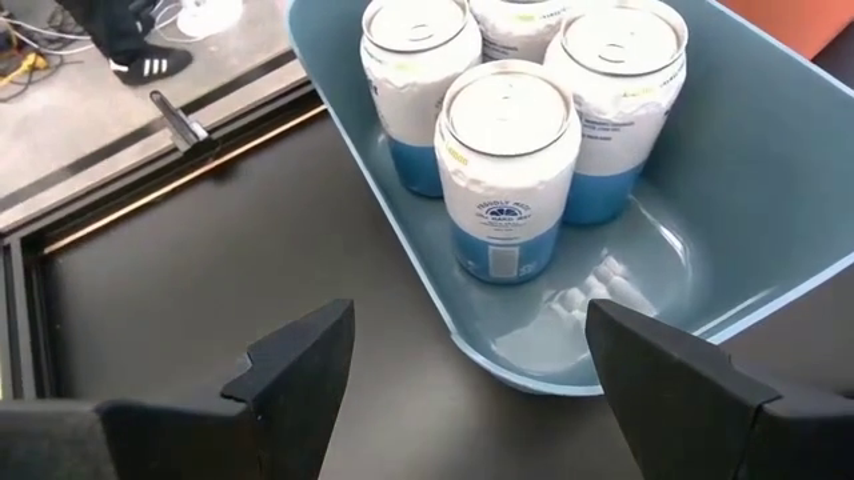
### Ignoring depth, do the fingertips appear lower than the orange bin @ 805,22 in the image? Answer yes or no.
Yes

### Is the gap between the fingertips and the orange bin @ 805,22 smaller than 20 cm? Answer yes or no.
No

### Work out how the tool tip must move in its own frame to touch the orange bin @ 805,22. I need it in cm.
24.4 cm right, 9.8 cm up, 23.0 cm forward

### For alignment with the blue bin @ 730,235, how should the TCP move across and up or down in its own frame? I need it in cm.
15.8 cm right, 2.2 cm down

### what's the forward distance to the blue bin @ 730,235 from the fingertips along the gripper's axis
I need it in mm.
About 133 mm

